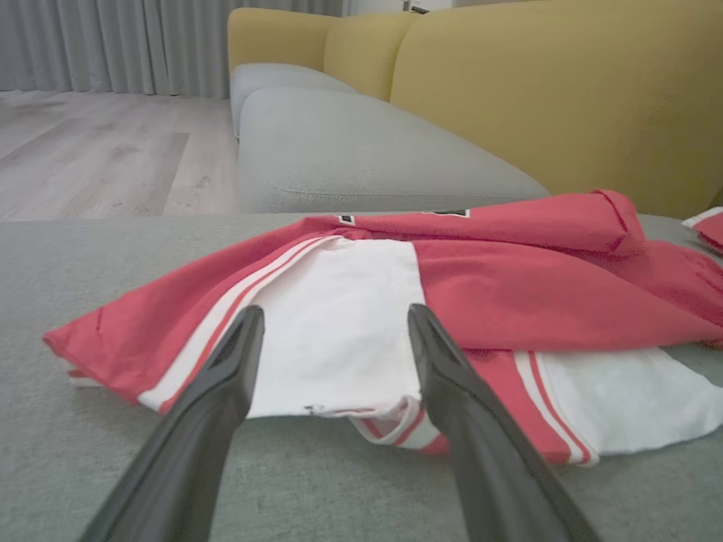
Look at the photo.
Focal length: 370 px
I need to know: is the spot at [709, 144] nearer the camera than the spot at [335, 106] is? Yes.
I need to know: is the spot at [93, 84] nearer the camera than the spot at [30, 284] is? No.
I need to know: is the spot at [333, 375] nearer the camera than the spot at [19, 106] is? Yes.
